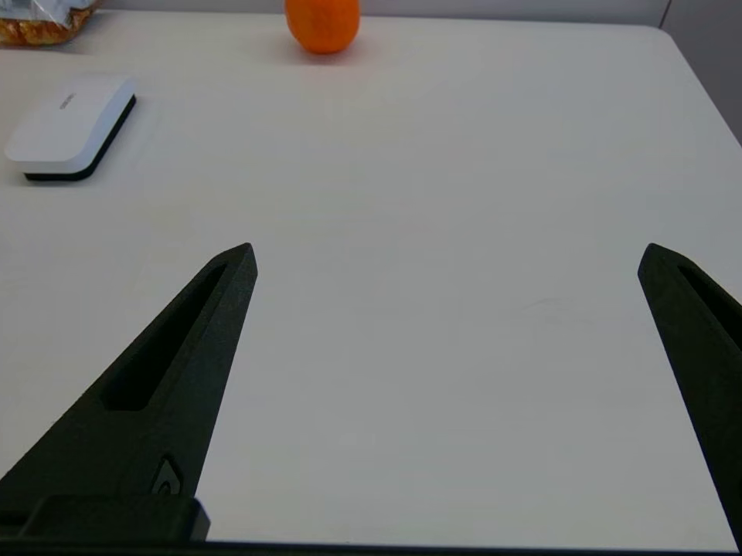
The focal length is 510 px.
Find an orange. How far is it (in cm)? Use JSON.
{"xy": [322, 24], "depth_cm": 51.3}
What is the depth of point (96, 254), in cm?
35.9
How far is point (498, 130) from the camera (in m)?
0.474
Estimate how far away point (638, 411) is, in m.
0.284
